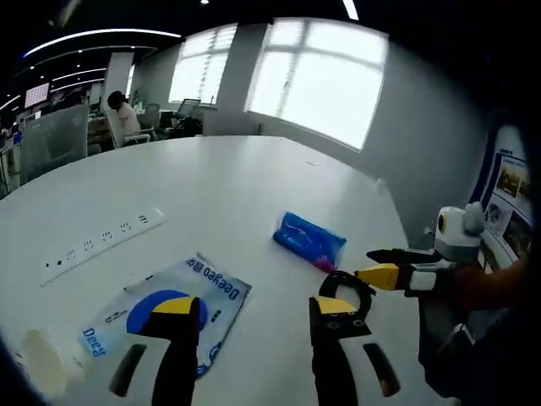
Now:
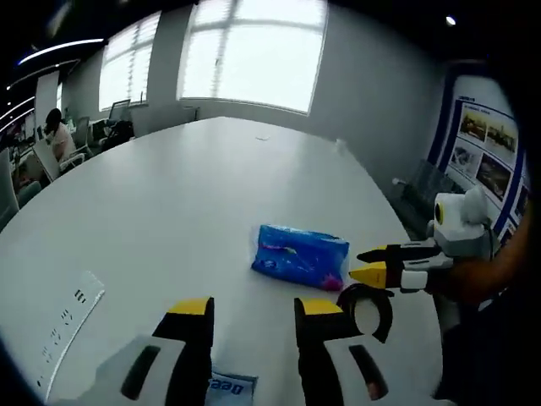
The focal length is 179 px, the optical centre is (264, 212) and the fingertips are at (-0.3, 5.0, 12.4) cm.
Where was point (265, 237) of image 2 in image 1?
[288, 219]
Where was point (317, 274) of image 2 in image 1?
[316, 253]
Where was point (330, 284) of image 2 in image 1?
[323, 263]
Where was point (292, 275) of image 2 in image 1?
[299, 249]
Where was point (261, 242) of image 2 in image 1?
[284, 222]
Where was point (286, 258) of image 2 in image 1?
[298, 236]
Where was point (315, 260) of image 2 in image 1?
[318, 244]
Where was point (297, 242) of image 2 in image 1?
[309, 228]
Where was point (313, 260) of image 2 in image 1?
[316, 243]
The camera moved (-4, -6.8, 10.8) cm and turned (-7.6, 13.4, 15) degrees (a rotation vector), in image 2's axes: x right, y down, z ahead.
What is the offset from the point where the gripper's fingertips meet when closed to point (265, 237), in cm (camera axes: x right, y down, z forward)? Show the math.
In image 1: (288, 219)
Lens distortion: small
With the camera's turn undone = (288, 219) rotated by (7.6, -13.4, -15) degrees = (244, 194)
Parallax in y = 194 − 237 = -43 px
Pixels from centre = 194 − 212 = -18 px
Depth = (focal length × move down − pixels from centre × move ahead) / parallax = (179 × (-6.8) − (-18) × 10.8) / (-43) = (-1217.2 − (-194.4)) / (-43) = -1022.8 / (-43) = 23.8 cm
Right of the camera = (x − centre x) × depth / focal length = (265 − 264) × 23.8 / 179 = 0.1 cm
Down from the camera = (y − centre y) × depth / focal length = (237 − 212) × 23.8 / 179 = 3.3 cm
Offset = (right, down, depth) − fingertips = (0.1, 3.3, 23.8) − (-0.3, 5.0, 12.4) = (0.4, -1.7, 11.4) cm
If I closed now, would that point be between the fingertips? no
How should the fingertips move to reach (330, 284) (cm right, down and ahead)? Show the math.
In image 1: (323, 263)
Lens distortion: too large to triangulate
Depth by eye ≈ 21.9 cm
Right of the camera ≈ 9.0 cm
Down from the camera ≈ 9.9 cm
Offset = (right, down, depth) − fingertips = (9.0, 9.9, 21.9) − (-0.3, 5.0, 12.4) = (9.3, 4.9, 9.5) cm
If I closed now, would that point be between the fingertips? no
